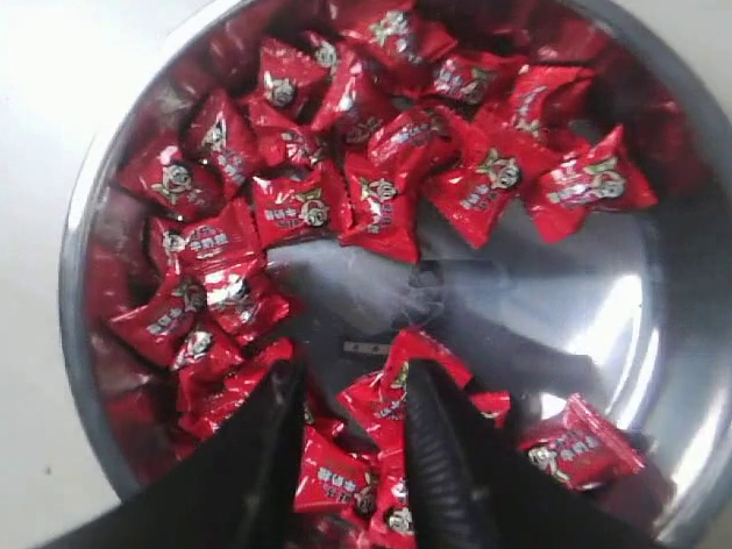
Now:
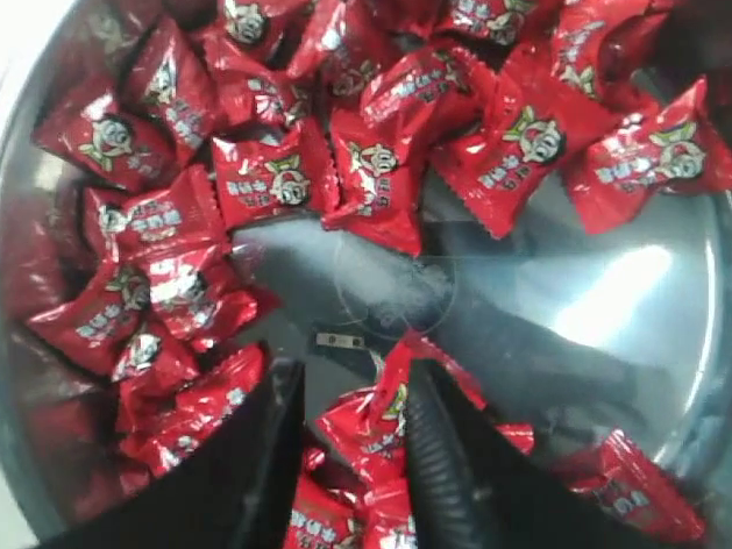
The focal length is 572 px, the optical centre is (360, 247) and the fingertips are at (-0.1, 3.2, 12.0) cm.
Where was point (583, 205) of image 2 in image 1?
[539, 221]
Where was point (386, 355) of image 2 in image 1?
[392, 343]
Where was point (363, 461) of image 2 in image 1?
[375, 427]
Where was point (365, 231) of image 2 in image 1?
[373, 245]
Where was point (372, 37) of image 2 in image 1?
[375, 100]
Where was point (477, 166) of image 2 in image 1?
[458, 193]
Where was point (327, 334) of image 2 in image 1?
[345, 328]
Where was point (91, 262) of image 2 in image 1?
[152, 278]
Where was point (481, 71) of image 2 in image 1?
[458, 123]
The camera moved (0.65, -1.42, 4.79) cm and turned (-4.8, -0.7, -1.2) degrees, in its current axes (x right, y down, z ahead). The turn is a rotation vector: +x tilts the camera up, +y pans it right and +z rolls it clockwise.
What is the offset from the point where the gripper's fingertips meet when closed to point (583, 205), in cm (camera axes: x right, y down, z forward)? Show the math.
In image 1: (539, 221)
Lens distortion: small
With the camera's turn undone = (539, 221) rotated by (4.8, 0.7, 1.2) degrees = (549, 176)
Shift in x = 549 - 583 = -34 px
Pixels from centre = 549 - 360 = 189 px
Depth = (focal length · move right - pixels from centre · move ahead) / shift = (572 · 0.65 - 189 · 4.79) / (-34) = (371.8 - 905.31) / (-34) = -533.51 / (-34) = 15.7 cm
Right of the camera = (x - centre x) · depth / focal length = (583 - 360) · 15.7 / 572 = 6.1 cm
Down from the camera = (y - centre y) · depth / focal length = (205 - 247) · 15.7 / 572 = -1.2 cm
Offset = (right, down, depth) - fingertips = (6.1, -1.2, 15.7) - (-0.1, 3.2, 12.0) = (6.2, -4.4, 3.7) cm
Would closing now pinch that exact spot? no
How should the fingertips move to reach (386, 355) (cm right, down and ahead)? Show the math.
In image 1: (392, 343)
Lens distortion: small
With the camera's turn undone = (392, 343) rotated by (4.8, 0.7, 1.2) degrees = (397, 295)
Shift in y = 295 - 355 = -60 px
Pixels from centre = 295 - 247 = 48 px
Depth = (focal length · move down - pixels from centre · move ahead) / shift = (572 · (-1.42) - 48 · 4.79) / (-60) = (-812.24 - 229.92) / (-60) = -1042.16 / (-60) = 17.4 cm
Right of the camera = (x - centre x) · depth / focal length = (386 - 360) · 17.4 / 572 = 0.8 cm
Down from the camera = (y - centre y) · depth / focal length = (355 - 247) · 17.4 / 572 = 3.3 cm
Offset = (right, down, depth) - fingertips = (0.8, 3.3, 17.4) - (-0.1, 3.2, 12.0) = (0.9, 0.1, 5.4) cm
Would closing now pinch that exact spot? no
